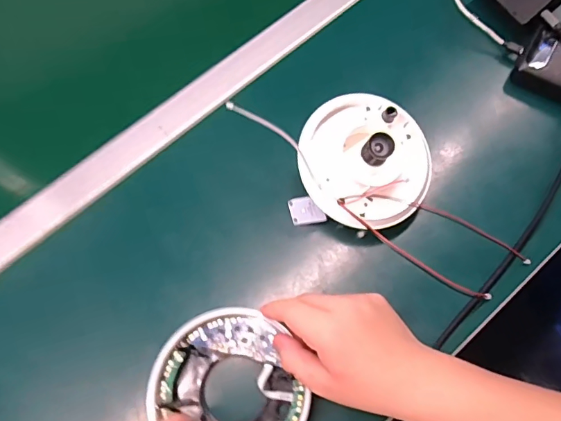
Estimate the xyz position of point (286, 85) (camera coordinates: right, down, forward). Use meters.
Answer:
(0.009, -0.139, 0.521)

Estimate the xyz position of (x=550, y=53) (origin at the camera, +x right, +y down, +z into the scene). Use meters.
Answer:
(0.280, -0.163, 0.451)

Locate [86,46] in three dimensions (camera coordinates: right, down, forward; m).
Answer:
(-0.302, -0.259, 0.783)

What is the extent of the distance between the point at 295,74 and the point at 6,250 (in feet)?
1.137

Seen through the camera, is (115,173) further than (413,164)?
Yes

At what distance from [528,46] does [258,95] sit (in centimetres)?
29.1

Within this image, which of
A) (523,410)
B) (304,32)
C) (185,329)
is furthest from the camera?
(304,32)

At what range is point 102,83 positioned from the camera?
0.809 meters

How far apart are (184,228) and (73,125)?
48.7 cm

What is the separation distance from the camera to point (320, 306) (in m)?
0.369

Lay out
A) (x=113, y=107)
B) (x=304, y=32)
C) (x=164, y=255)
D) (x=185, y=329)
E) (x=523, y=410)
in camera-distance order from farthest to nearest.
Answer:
(x=113, y=107) > (x=304, y=32) > (x=164, y=255) > (x=185, y=329) > (x=523, y=410)

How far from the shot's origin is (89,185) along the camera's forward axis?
1.655 feet

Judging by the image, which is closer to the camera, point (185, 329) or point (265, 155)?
point (185, 329)

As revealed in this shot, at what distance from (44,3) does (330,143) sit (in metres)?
0.566

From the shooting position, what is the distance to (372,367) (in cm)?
34.5

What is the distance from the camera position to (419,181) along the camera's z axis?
419 mm

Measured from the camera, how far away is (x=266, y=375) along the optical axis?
40.0cm

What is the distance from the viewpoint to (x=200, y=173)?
487 millimetres

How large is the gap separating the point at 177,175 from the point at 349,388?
27.3 cm

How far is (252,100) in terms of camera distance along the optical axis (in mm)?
512

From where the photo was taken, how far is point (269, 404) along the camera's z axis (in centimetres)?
40.0

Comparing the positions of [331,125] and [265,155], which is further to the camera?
[265,155]
